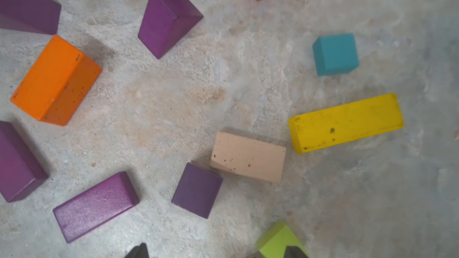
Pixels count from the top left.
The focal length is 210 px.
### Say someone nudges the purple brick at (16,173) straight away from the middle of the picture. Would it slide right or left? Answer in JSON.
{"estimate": "left"}

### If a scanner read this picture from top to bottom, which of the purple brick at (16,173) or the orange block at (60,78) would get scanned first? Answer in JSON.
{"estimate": "the orange block"}

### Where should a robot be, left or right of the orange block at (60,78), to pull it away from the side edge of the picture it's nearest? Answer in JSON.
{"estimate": "right"}

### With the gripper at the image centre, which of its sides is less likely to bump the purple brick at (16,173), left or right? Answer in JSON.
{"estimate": "right"}

